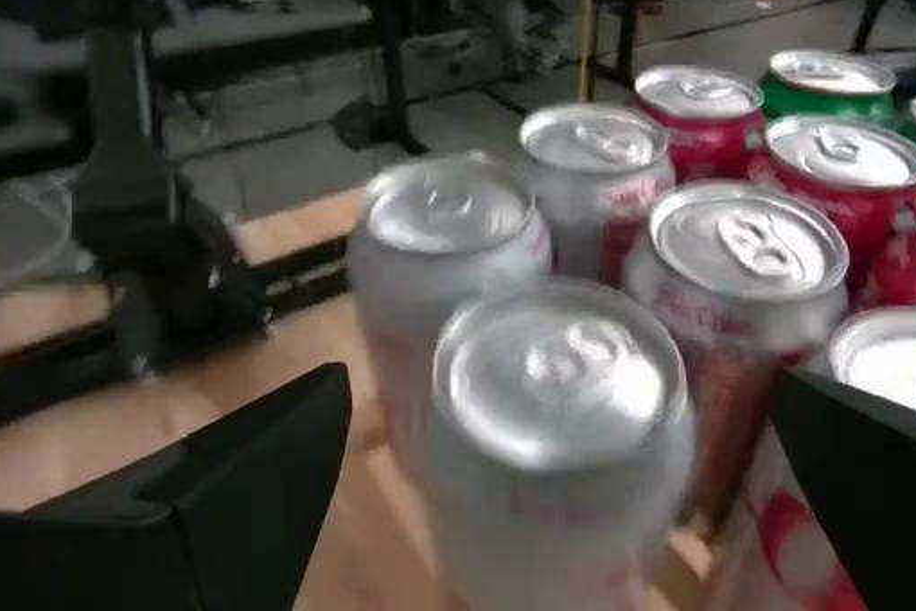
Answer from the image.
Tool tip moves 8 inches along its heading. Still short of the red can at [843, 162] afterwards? No
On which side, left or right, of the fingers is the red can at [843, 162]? Pretty sure it's right.
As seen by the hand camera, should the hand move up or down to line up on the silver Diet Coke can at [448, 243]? Move the hand up.
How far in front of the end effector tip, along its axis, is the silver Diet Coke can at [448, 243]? Roughly 2.3 inches ahead of the tips.
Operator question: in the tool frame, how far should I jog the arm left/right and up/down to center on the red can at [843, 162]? It's 3.9 inches right and 1.0 inches up in the gripper's frame.
